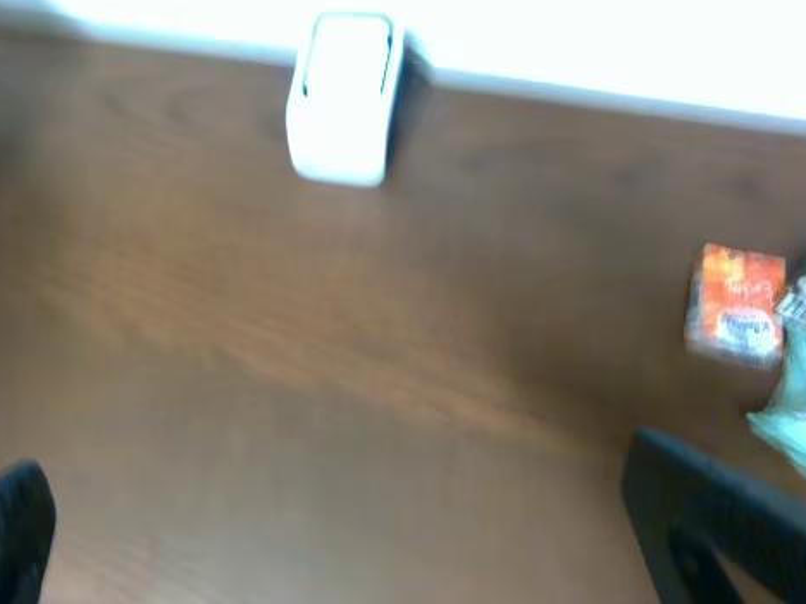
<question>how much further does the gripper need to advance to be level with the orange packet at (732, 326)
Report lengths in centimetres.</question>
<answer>27.4</answer>
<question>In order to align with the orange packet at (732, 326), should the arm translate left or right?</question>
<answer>right</answer>
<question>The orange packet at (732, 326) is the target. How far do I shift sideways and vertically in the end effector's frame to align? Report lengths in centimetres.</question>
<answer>right: 28.8, then down: 11.2</answer>
